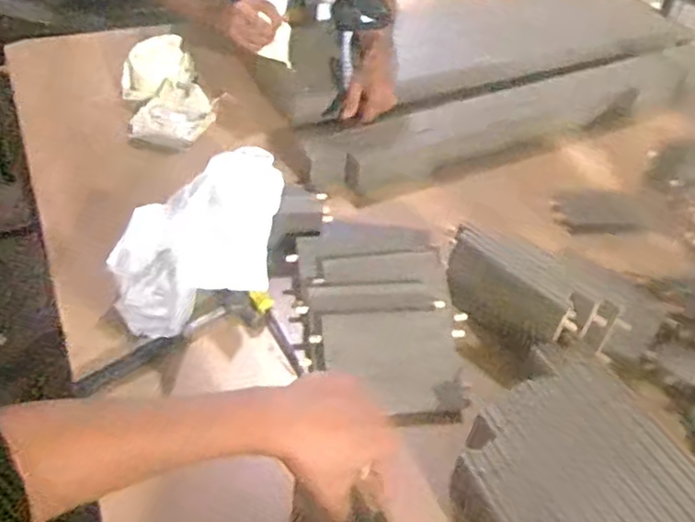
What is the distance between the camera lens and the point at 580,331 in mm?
777

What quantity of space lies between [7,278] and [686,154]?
1.801 metres

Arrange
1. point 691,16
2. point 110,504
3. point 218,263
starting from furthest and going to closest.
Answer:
point 691,16, point 218,263, point 110,504

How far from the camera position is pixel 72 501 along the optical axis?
1.327 ft

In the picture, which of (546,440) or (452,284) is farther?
(452,284)

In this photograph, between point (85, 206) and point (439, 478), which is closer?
point (439, 478)

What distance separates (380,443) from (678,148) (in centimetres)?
94.3

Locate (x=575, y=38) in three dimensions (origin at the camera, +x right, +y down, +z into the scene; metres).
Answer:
(0.480, -0.470, 1.388)

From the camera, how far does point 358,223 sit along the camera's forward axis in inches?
36.50

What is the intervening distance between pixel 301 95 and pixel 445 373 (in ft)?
1.924

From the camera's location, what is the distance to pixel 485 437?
2.245 feet

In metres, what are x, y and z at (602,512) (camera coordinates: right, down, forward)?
(0.241, 0.237, 0.640)

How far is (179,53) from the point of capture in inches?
44.51

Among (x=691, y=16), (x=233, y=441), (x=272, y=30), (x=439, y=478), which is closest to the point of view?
(x=233, y=441)

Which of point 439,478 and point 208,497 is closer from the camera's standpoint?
point 208,497

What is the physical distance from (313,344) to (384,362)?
0.086 meters

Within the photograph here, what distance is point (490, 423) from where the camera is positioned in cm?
68.5

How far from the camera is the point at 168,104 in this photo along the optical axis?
108.5cm

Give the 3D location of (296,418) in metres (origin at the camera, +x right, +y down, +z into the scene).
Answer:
(-0.035, 0.108, 0.457)

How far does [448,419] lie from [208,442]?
14.65 inches

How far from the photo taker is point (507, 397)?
715mm

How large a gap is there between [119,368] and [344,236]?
33.0 cm

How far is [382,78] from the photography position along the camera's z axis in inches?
42.56
